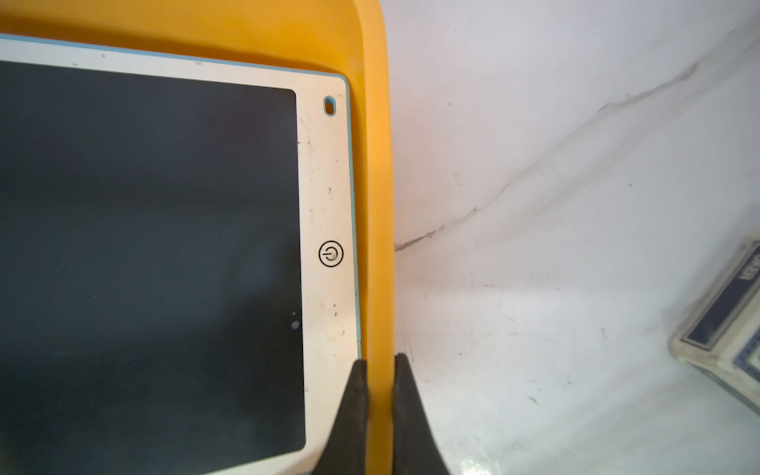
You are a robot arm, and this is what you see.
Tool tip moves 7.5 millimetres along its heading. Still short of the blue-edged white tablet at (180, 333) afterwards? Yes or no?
yes
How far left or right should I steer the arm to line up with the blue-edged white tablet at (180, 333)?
8.1 centimetres left.
